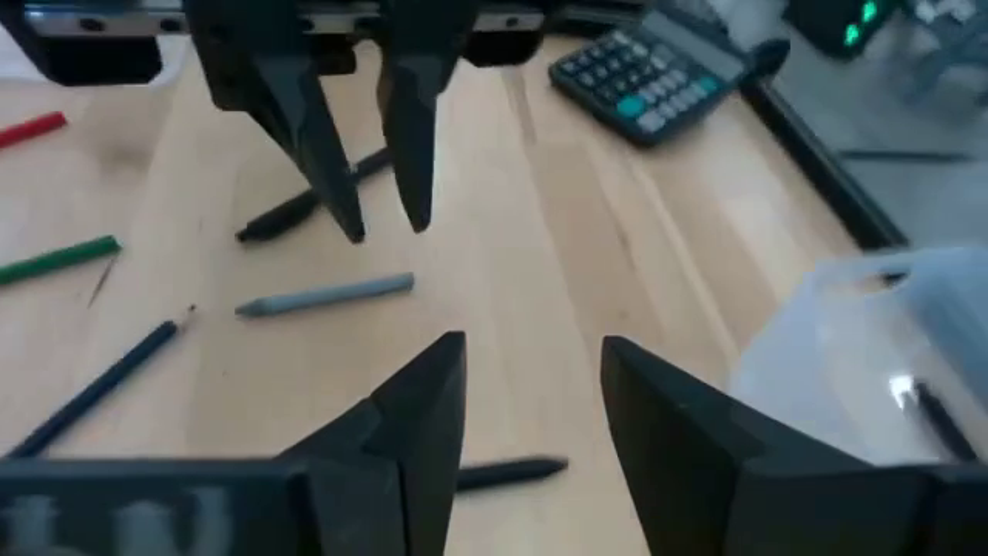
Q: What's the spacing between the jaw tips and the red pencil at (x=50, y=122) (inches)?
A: roughly 14.1 in
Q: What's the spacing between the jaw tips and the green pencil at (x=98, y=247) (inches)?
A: roughly 10.1 in
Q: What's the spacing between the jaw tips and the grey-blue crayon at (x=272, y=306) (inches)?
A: roughly 7.3 in
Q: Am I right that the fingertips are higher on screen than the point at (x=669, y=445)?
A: yes
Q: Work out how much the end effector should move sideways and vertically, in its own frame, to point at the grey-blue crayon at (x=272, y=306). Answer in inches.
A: left: 4.8 in; down: 1.8 in
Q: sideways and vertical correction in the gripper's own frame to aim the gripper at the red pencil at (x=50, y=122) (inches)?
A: left: 11.0 in; up: 1.5 in
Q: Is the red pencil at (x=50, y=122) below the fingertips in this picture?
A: no
